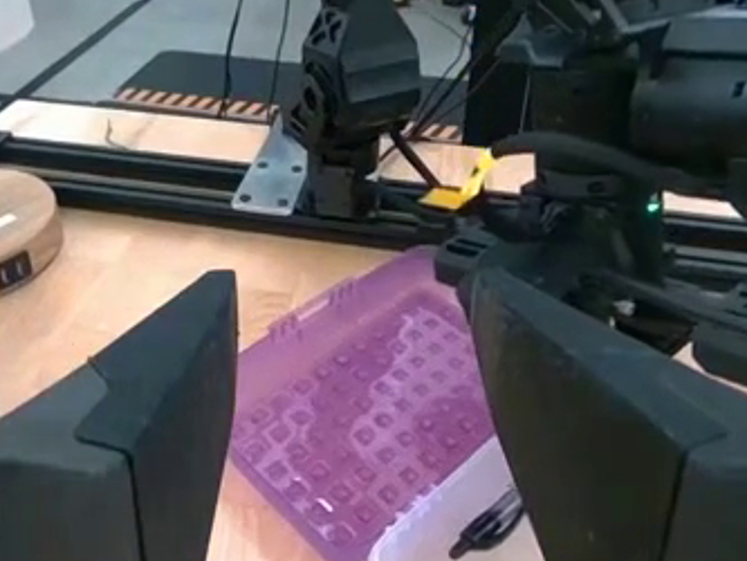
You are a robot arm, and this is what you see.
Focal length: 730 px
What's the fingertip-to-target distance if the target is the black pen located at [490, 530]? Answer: 29.4 cm
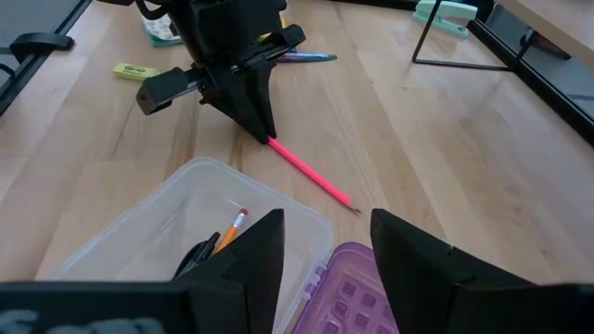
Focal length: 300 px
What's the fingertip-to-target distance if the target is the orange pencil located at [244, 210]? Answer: 15.5 cm
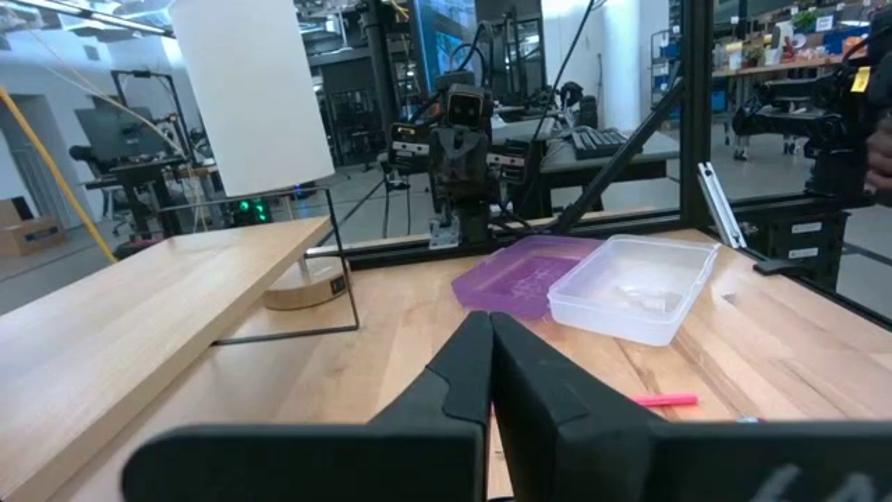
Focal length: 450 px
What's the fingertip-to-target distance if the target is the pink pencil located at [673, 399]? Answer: 30.9 cm
